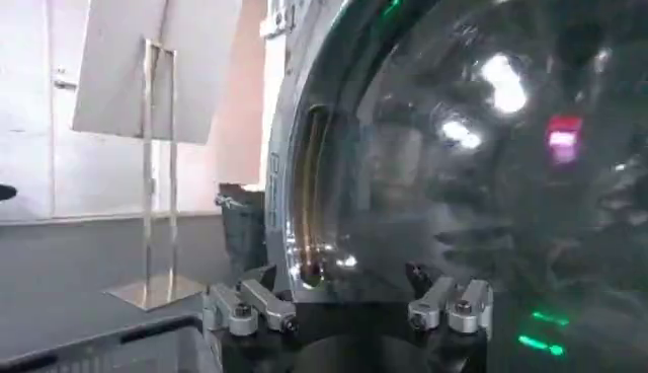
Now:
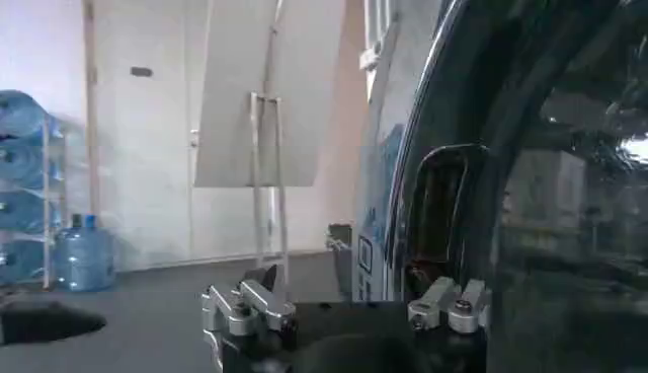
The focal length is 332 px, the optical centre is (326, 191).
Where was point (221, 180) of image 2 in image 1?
[105, 127]
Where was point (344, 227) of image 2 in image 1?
[234, 186]
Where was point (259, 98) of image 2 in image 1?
[154, 47]
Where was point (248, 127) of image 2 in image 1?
[140, 74]
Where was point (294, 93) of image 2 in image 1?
[191, 48]
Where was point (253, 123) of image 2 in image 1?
[146, 71]
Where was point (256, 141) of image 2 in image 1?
[149, 90]
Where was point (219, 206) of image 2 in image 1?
[91, 159]
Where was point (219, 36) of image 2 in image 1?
out of view
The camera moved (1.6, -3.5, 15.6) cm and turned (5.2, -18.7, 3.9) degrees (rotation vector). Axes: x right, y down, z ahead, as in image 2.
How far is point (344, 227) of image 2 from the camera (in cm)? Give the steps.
Match in image 1: (234, 186)
Lens distortion: small
Corrected for the turn = (234, 186) rotated by (-5.2, 18.7, -3.9) degrees = (345, 219)
Disparity in y = 219 − 227 = -8 px, too small to triangulate
Estimated depth ≈ 178.4 cm
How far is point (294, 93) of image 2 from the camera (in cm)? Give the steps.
Match in image 1: (191, 48)
Lens distortion: small
Corrected for the turn = (191, 48) rotated by (-5.2, 18.7, -3.9) degrees = (301, 97)
Disparity in x = 301 − 294 = 7 px, too small to triangulate
Estimated depth ≈ 148.3 cm
